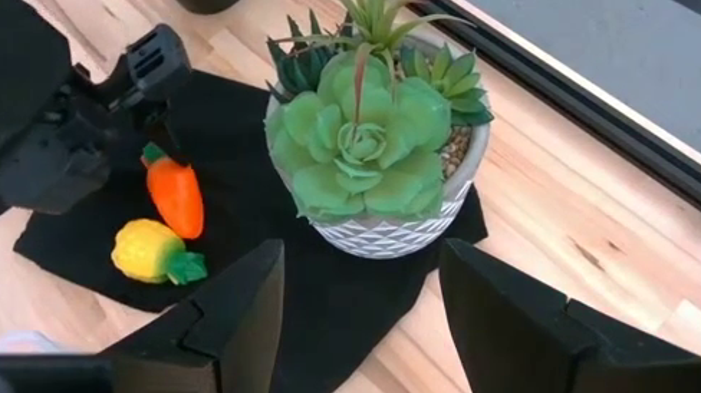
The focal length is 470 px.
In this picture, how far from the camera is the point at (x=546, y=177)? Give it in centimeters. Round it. The point at (x=546, y=177) sits about 40 cm away.
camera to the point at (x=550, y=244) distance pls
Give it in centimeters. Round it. The point at (x=550, y=244) sits about 38 cm away.
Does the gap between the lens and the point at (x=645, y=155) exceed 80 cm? no
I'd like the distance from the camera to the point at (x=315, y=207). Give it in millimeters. That's 241 mm.
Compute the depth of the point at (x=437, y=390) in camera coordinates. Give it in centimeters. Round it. Roughly 35 cm from the viewpoint.
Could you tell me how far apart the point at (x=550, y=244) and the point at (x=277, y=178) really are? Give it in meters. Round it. Best guess: 0.23 m.
